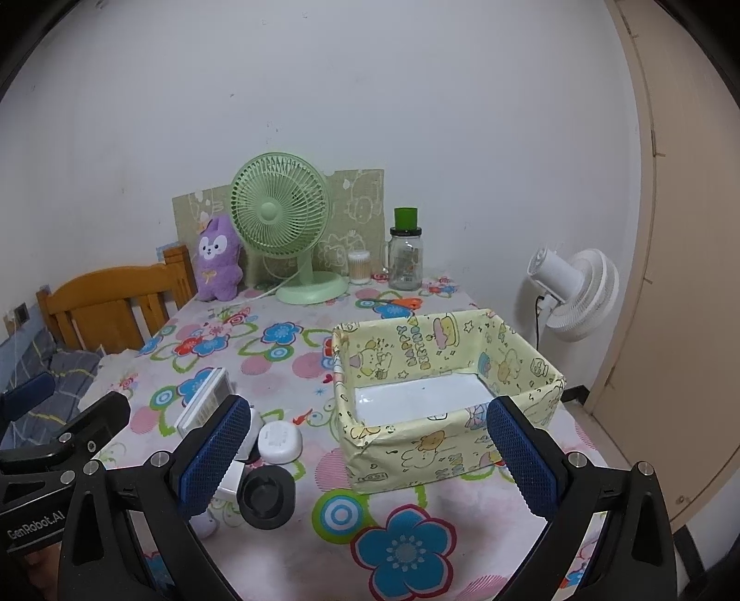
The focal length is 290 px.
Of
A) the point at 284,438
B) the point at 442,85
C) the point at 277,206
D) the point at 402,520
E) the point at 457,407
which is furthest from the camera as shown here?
the point at 442,85

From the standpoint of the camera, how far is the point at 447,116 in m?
0.594

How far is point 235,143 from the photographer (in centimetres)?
58.0

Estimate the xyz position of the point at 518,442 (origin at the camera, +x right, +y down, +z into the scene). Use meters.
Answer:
(0.050, 0.042, 0.079)

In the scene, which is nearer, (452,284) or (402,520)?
(402,520)

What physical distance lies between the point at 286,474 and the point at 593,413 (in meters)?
1.491

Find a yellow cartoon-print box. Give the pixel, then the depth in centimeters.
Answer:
[443, 397], 32.6 centimeters

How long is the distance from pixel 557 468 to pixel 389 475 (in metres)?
0.169

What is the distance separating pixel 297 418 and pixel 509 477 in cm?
24.4

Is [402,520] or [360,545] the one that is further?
[402,520]

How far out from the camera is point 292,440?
0.860ft

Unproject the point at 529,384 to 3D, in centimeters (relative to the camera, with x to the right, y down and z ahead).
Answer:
(16.4, 6.8, 25.0)

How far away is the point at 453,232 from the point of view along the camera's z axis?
2.431 feet

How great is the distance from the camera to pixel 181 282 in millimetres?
684

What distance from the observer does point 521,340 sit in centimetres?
26.9

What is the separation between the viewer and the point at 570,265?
2.085 feet

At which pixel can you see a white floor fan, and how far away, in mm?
(577,291), 621 mm

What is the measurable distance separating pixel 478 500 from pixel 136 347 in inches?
42.83

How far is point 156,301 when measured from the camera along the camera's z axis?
27.77 inches
